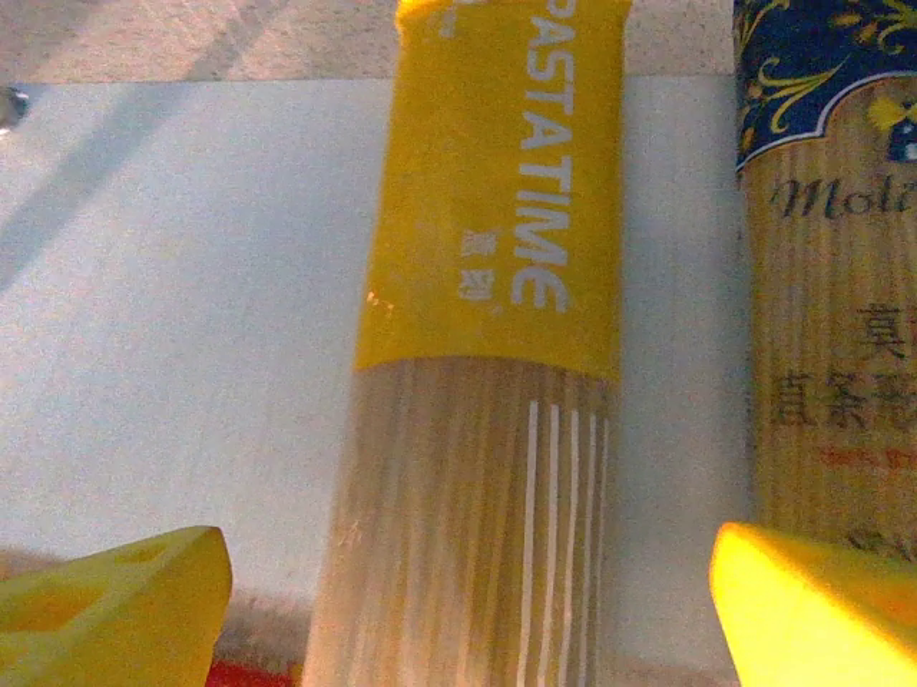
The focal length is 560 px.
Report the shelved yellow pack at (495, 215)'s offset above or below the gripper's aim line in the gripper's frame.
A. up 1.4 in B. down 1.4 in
A.
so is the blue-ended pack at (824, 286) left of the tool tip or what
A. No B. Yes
A.
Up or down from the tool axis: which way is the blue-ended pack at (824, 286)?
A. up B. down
A.
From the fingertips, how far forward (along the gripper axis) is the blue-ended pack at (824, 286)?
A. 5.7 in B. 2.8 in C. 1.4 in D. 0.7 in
B.
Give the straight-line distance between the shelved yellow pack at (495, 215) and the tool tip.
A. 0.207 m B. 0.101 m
B.
